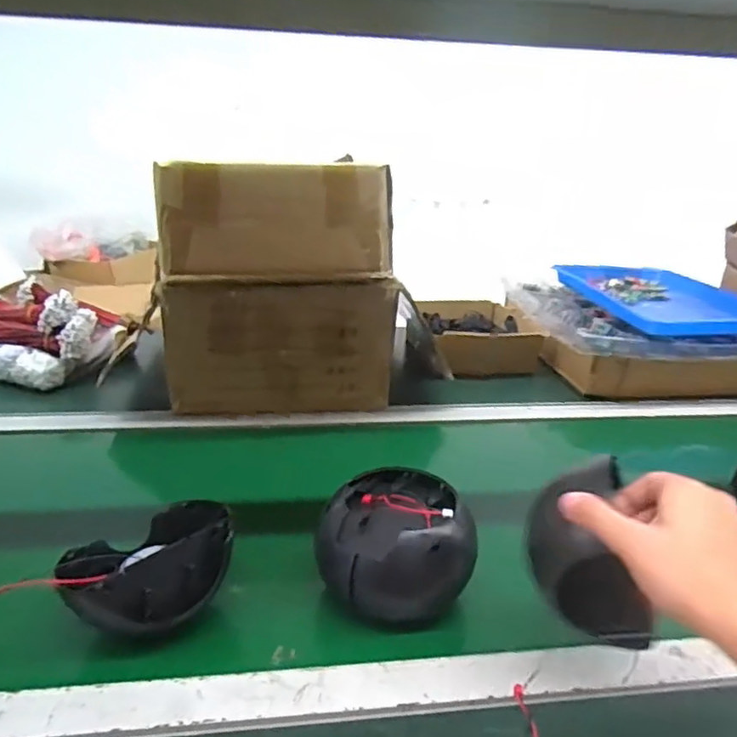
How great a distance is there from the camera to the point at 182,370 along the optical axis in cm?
78.5

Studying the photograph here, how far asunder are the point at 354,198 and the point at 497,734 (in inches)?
22.91

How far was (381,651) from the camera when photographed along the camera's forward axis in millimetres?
553

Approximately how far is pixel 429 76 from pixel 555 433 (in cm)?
104.5

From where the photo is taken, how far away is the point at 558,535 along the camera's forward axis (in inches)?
15.68

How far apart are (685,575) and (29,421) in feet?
2.423

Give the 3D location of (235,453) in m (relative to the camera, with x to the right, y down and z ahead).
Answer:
(-0.197, 0.126, 0.925)

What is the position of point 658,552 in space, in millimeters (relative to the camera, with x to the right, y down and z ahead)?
(147, 93, 314)

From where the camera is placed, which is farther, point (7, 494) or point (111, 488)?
point (111, 488)

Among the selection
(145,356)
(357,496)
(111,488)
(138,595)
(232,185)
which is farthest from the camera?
(145,356)

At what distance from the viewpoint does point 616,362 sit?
2.960 feet

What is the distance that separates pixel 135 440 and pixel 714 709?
0.734 meters

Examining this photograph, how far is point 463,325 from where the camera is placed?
1.108 metres

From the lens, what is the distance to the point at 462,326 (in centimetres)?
110.3

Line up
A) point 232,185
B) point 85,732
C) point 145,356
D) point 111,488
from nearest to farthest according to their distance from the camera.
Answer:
1. point 85,732
2. point 232,185
3. point 111,488
4. point 145,356

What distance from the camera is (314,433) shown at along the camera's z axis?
2.960ft

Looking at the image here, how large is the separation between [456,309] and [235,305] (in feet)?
1.687

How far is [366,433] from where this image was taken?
35.31 inches

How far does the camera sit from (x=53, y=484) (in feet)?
2.920

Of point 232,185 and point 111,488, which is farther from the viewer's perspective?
point 111,488

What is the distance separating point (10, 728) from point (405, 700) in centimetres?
25.7

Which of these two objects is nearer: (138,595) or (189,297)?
(138,595)

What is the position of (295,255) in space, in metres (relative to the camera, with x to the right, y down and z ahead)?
(-0.088, -0.136, 0.771)
